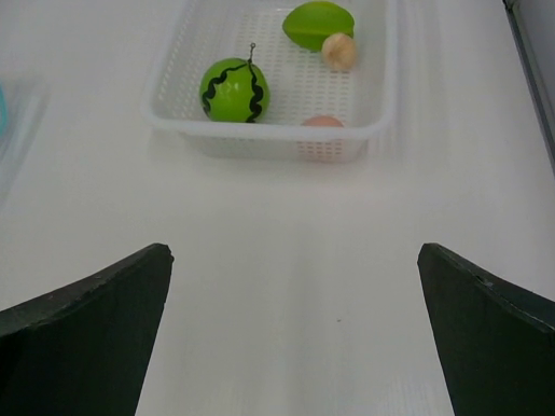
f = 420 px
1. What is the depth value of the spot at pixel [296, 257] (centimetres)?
45.2 cm.
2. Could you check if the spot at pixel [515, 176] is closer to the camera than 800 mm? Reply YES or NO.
YES.
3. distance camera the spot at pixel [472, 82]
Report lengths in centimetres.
53.8 cm.
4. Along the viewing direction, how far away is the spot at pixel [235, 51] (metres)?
0.603 m.
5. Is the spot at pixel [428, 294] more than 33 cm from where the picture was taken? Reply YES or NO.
NO.
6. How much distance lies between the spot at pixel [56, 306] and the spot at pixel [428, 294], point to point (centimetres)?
10.8 cm.
